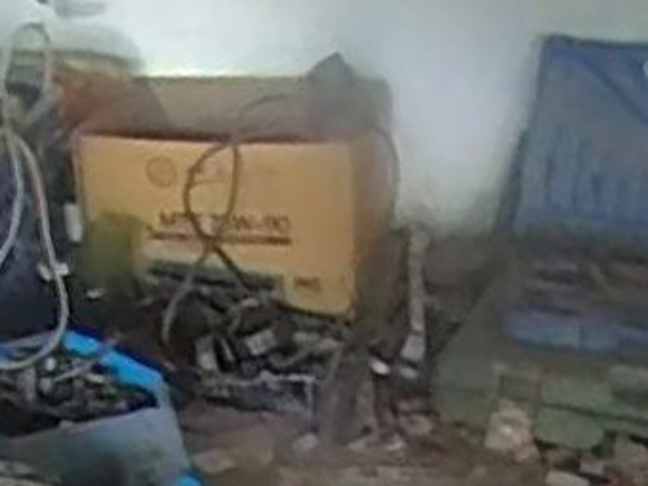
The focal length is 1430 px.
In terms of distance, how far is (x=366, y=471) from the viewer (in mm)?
1505

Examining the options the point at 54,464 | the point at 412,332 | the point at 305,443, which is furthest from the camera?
the point at 412,332

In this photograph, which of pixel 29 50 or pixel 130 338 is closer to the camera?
pixel 130 338

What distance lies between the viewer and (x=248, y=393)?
1.606 meters

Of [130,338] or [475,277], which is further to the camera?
[475,277]

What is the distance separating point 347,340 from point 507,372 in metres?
0.235

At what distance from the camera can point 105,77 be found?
71.49 inches

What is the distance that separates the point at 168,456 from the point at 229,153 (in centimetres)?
43.6

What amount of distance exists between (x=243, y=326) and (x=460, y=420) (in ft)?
0.948

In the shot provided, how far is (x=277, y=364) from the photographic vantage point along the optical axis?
5.451 ft

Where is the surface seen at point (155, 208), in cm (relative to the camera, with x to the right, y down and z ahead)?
(-21.1, -4.3, 178.2)

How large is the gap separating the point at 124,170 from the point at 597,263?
0.586 metres

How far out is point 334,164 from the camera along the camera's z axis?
1741 millimetres

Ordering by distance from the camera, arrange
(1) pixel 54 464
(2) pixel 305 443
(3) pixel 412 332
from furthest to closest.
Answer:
1. (3) pixel 412 332
2. (2) pixel 305 443
3. (1) pixel 54 464

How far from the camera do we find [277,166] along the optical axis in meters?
1.692

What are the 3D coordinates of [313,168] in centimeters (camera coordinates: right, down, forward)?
(-1.3, -8.9, 172.3)

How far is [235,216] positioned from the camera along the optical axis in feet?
5.581

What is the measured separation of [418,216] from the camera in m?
1.956

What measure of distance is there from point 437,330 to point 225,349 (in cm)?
26.4

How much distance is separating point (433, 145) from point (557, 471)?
612 millimetres

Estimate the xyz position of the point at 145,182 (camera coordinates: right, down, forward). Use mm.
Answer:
(-223, -76, 1785)

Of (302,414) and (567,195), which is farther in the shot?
(567,195)

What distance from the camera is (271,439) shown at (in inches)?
60.34
